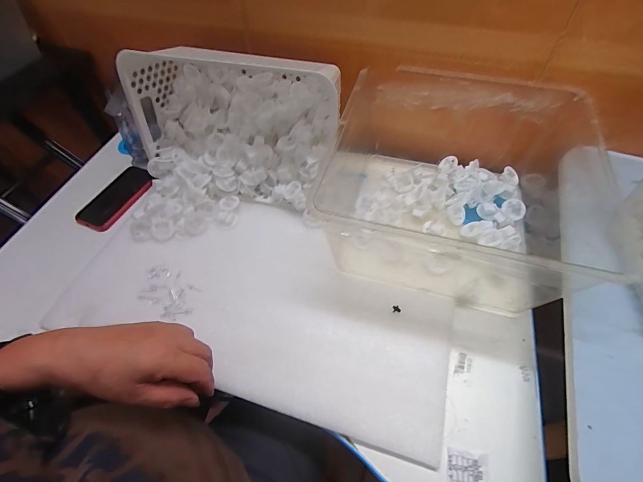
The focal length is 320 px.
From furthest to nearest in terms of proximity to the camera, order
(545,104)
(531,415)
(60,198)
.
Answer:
(60,198) > (545,104) > (531,415)

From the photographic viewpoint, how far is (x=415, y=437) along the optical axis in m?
0.33

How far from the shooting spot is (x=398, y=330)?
1.319 ft

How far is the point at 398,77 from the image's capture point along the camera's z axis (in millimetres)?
476

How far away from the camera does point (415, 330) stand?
1.314ft

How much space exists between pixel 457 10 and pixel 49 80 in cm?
79.1

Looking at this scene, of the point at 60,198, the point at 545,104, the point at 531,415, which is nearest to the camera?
the point at 531,415

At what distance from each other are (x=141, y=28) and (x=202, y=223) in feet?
1.42

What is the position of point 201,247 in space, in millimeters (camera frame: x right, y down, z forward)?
(-180, 10, 486)

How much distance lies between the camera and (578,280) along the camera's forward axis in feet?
1.06

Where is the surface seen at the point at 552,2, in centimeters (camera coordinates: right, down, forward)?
(27.3, -28.2, 38.3)

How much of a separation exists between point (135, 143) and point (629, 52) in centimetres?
71.8

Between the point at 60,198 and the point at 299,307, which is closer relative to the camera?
the point at 299,307

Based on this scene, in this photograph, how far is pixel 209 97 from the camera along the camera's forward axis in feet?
1.70

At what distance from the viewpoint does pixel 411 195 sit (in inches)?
19.57

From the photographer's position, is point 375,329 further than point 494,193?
No

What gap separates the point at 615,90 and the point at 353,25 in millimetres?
363

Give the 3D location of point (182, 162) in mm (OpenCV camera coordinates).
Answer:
(-219, -124, 510)

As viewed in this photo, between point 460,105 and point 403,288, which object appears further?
point 460,105

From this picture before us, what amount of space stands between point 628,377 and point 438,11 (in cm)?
47.1

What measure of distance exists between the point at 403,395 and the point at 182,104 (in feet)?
1.75

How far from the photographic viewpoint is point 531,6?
0.39 meters

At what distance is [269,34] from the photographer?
0.51 m
